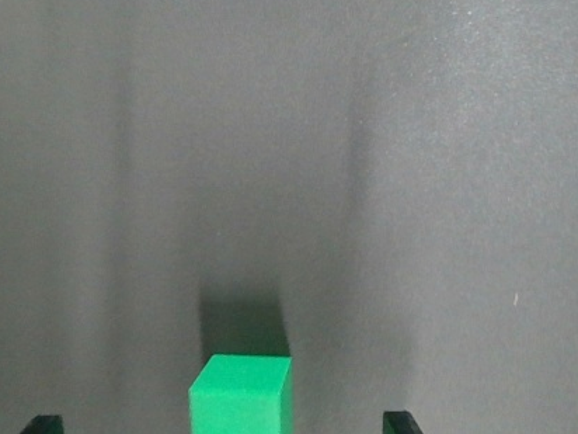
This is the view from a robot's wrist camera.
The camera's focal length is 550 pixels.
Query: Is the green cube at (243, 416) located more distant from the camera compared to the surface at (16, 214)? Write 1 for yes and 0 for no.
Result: 0
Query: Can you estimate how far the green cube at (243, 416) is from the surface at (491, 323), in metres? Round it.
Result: 0.10
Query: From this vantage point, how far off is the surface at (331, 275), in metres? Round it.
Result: 0.22
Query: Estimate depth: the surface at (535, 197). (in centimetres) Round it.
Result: 21
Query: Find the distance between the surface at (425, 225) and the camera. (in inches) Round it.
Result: 8
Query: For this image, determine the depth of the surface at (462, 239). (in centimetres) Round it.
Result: 21
